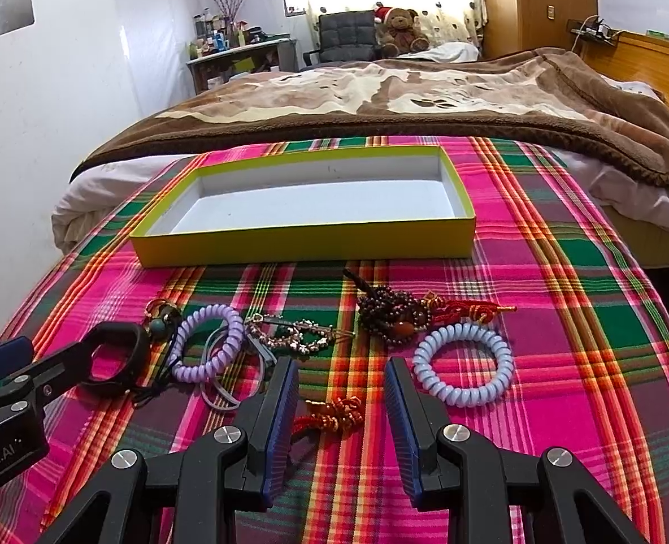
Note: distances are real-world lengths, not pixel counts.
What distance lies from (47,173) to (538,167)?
5.661 feet

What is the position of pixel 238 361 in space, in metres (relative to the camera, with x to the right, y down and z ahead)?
(-0.056, 0.052, 0.192)

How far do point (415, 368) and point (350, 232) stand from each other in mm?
104

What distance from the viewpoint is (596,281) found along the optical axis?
20.1cm

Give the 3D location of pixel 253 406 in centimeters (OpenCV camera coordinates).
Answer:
(-2.2, 3.7, 8.8)

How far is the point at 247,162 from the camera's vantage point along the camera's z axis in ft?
1.201

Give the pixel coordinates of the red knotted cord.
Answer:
(335, 411)

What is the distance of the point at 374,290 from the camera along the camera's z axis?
0.626ft

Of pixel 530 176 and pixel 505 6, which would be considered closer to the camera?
pixel 530 176

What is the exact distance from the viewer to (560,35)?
130.3 cm

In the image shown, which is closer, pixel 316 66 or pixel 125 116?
pixel 125 116

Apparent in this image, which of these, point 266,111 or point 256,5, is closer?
point 266,111

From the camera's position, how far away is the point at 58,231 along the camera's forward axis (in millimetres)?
691

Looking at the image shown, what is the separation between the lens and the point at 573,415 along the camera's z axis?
0.135m

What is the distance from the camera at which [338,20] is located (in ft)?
6.774

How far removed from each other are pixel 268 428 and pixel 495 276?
0.634 ft

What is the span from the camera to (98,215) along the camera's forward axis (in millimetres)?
673

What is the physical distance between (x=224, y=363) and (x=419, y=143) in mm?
374
